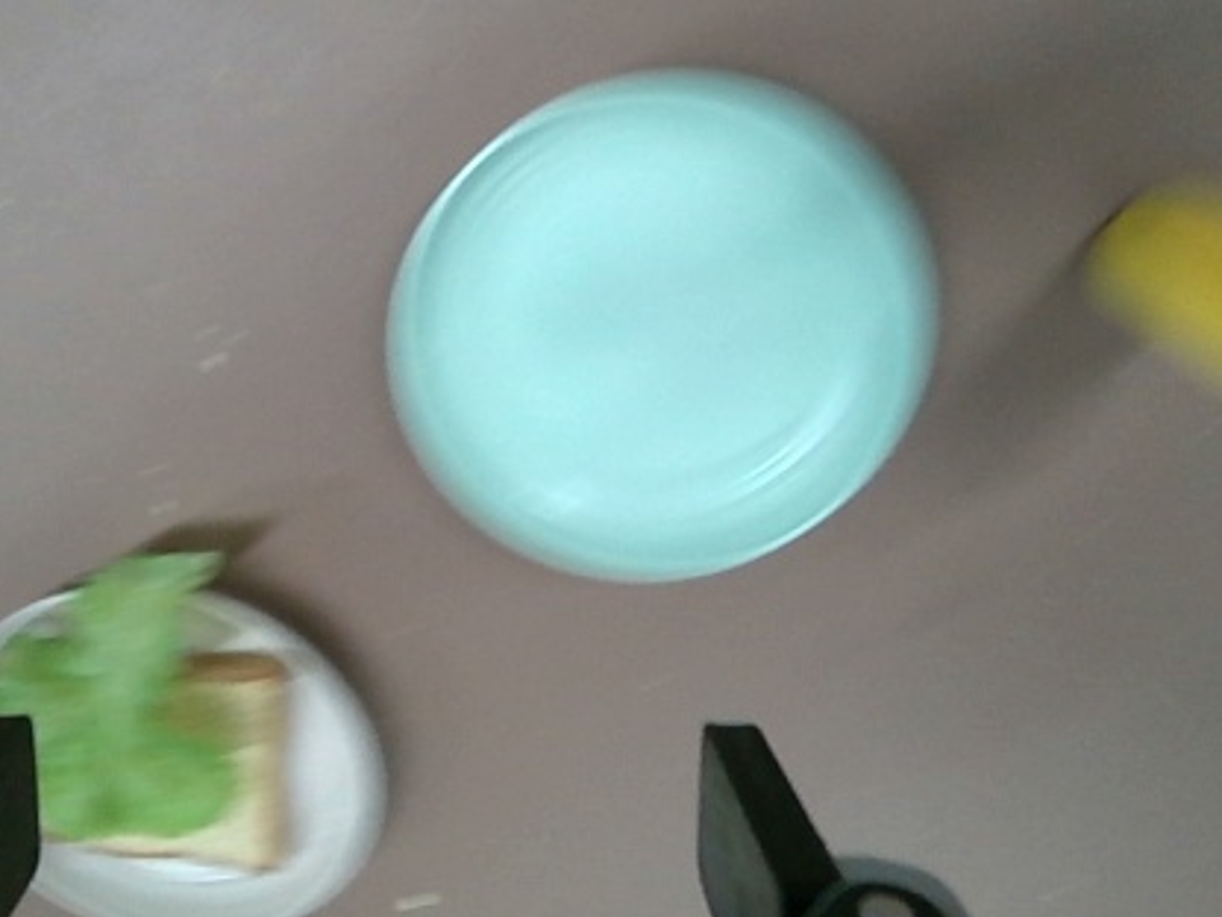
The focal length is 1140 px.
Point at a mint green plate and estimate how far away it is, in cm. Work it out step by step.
Position in the image: (668, 301)
Opposite edges: (415, 449), (909, 202)
Apparent span = sqrt((909 - 415)^2 + (449 - 202)^2) = 552 px
Actual span ≈ 21.5 cm
Distance from the camera = focal length * actual span / apparent span = 1140 * 21.5 / 552 = 44.4 cm
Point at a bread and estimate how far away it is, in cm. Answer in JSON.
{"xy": [251, 680], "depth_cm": 51.2}
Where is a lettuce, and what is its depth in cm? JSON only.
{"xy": [133, 748], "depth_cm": 52.8}
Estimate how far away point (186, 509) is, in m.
0.51
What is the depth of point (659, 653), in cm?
50.8
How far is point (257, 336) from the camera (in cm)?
48.0
